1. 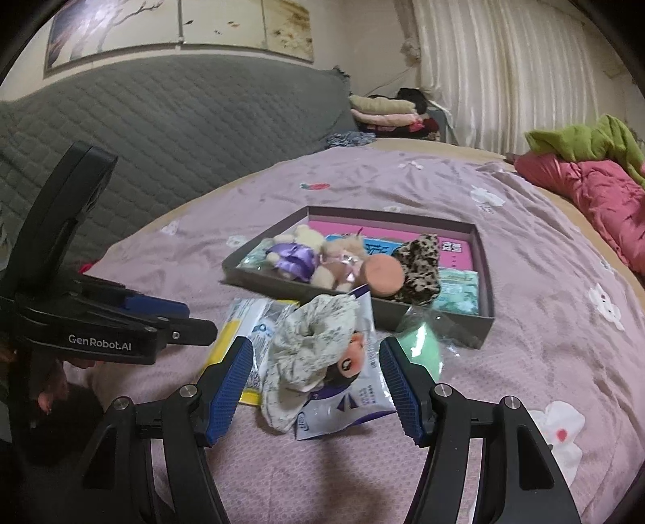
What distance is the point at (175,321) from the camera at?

141 millimetres

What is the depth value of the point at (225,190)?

699 millimetres

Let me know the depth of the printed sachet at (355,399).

144 millimetres

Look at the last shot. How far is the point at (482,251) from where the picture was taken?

266 millimetres

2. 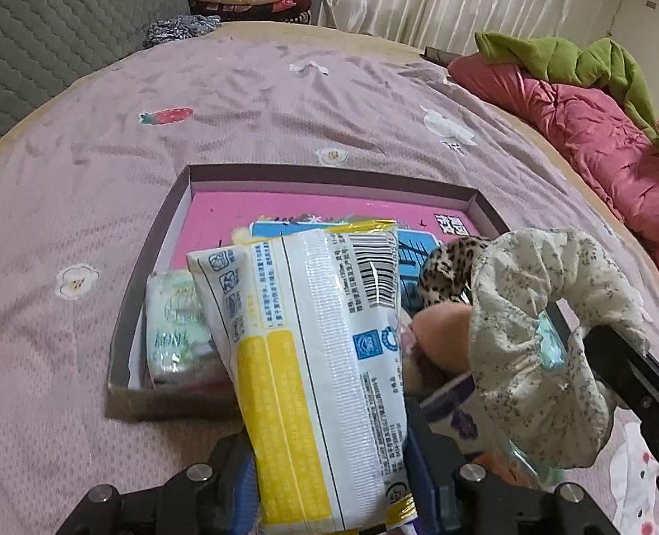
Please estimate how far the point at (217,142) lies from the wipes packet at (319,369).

351 millimetres

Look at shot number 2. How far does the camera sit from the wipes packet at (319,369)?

95 millimetres

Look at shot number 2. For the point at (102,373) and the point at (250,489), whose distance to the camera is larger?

the point at (102,373)

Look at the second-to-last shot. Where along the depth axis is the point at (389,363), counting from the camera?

102 millimetres

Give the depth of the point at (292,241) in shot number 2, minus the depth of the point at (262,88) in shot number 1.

-737 millimetres

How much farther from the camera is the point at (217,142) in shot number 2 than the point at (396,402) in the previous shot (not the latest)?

283 millimetres

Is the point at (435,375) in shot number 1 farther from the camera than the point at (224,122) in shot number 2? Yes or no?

no

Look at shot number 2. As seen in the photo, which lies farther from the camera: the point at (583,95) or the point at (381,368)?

the point at (583,95)

